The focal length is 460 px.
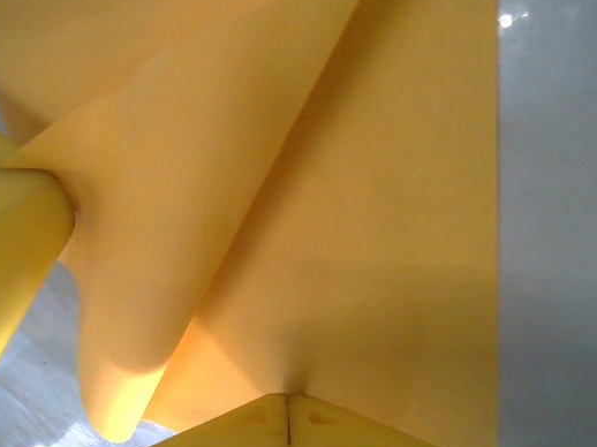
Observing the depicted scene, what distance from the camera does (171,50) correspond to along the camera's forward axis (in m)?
0.063

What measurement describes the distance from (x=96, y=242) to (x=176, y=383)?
4.3 centimetres

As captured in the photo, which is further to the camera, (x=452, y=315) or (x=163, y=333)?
(x=163, y=333)

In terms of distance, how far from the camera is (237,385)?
0.314 feet

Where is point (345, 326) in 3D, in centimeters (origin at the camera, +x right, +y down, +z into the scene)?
(0.8, 1.7, 7.4)

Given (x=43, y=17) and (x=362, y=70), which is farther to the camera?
(x=43, y=17)

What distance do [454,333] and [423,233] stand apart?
1.6 cm

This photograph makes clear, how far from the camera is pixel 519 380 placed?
6.3cm

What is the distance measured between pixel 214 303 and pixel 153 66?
0.144 feet

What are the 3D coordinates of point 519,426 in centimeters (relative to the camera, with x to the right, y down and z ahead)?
(3.3, 3.0, 6.6)

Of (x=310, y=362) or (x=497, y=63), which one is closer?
(x=497, y=63)

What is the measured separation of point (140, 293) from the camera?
82mm

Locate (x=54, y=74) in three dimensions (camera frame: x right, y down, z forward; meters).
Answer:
(-0.046, -0.028, 0.084)

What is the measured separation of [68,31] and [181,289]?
0.049 metres

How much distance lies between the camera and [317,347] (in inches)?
3.11

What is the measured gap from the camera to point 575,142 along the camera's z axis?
0.049 m

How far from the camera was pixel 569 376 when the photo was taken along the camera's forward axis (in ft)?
0.196

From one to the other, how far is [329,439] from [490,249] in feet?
0.126

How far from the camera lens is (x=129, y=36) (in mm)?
72

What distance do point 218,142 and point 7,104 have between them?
6.0cm

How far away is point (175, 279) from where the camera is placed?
7.9cm
